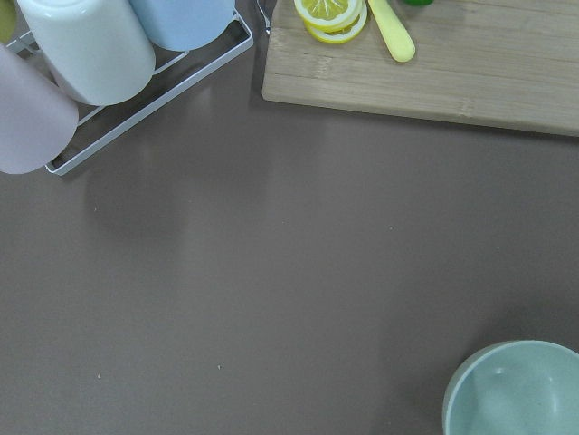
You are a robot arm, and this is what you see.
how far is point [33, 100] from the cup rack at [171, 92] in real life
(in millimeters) 136 millimeters
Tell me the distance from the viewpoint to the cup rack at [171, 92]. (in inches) 15.5 inches
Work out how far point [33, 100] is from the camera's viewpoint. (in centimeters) 27.8 centimeters
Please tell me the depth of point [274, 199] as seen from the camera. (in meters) 0.391 meters
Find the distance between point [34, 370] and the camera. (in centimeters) 38.4 centimeters
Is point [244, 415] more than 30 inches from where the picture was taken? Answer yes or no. No
